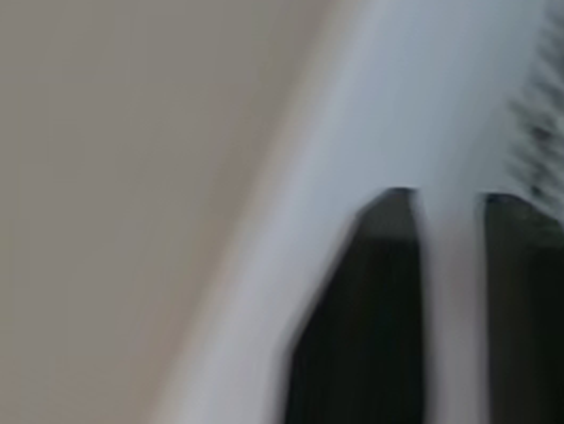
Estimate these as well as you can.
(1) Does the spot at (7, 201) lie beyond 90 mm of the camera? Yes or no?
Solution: yes
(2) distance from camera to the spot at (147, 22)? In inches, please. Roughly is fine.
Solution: 8
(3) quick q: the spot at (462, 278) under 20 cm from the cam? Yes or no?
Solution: yes
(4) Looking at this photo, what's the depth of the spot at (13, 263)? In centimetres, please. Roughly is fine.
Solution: 18
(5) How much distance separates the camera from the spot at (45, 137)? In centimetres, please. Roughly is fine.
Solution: 20
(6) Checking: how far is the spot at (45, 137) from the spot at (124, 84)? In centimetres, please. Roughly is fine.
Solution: 2
